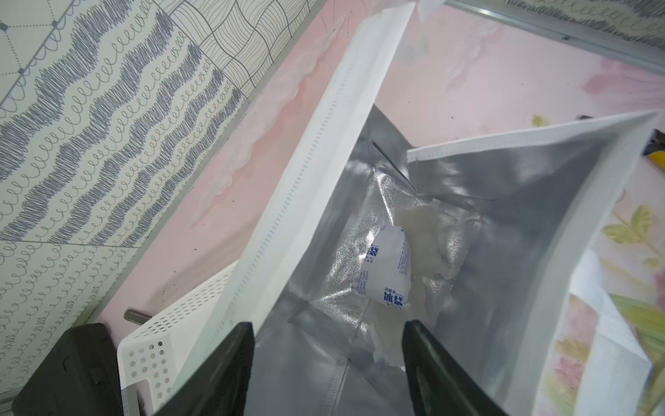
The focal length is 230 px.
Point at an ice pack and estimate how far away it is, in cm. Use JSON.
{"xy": [390, 268], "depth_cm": 29.6}
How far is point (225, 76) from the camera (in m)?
0.472
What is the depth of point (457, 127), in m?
0.368
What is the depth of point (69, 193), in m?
0.388
